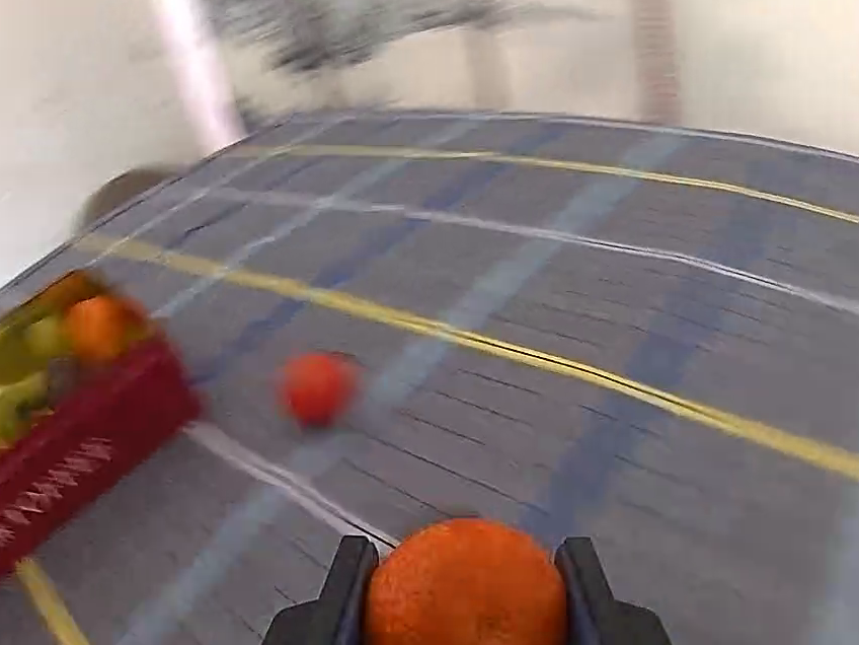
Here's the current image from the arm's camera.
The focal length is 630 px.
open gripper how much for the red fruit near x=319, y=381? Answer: About 1.3in, judging by the image.
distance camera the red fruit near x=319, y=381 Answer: Maybe 10.1in.
